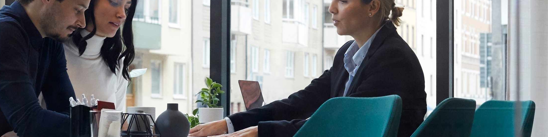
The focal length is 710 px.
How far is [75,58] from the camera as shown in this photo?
8.71ft

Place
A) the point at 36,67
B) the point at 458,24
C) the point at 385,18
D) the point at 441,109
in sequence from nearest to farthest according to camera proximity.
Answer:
1. the point at 441,109
2. the point at 36,67
3. the point at 385,18
4. the point at 458,24

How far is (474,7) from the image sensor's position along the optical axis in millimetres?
2843

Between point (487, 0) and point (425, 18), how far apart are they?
28 centimetres

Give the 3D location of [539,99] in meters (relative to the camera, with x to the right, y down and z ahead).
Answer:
(0.89, 0.10, 2.40)

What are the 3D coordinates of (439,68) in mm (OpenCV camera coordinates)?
(666, 0, 2865)

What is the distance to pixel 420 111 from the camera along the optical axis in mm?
2058

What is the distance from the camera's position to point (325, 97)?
2.59 meters

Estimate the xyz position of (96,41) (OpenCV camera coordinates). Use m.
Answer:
(-0.68, -0.10, 2.69)

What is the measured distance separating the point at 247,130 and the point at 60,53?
2.33 ft

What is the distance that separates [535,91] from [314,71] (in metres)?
7.20

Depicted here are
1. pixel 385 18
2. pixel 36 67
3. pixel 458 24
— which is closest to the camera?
pixel 36 67

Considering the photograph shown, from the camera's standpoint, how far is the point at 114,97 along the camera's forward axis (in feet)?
9.13

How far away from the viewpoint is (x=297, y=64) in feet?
40.4

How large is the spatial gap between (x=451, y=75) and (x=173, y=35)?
40.8 feet

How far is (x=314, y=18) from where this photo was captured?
1129cm

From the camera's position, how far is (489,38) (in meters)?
2.64

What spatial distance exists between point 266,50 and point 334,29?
8.93 metres

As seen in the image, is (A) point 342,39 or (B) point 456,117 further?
(A) point 342,39

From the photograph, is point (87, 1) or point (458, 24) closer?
point (87, 1)

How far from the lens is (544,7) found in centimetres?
240

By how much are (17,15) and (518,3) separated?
1.64 meters

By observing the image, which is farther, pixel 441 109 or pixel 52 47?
pixel 52 47
